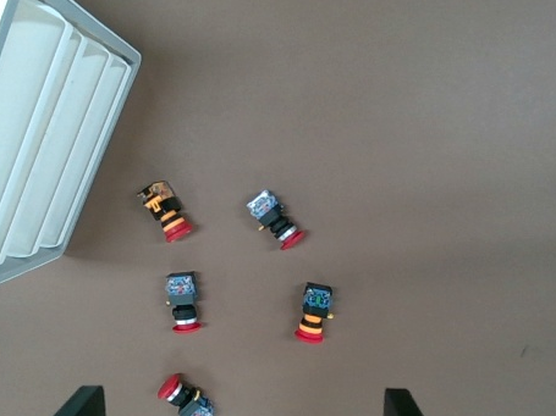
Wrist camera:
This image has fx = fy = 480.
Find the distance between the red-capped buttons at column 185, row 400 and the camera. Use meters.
About 0.639m

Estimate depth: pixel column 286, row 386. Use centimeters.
About 65.7cm

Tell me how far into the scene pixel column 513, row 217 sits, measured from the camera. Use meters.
About 0.634m

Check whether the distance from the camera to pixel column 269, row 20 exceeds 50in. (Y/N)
N

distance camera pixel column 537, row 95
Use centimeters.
About 61.9cm

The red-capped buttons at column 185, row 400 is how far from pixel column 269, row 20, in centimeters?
About 51.9cm

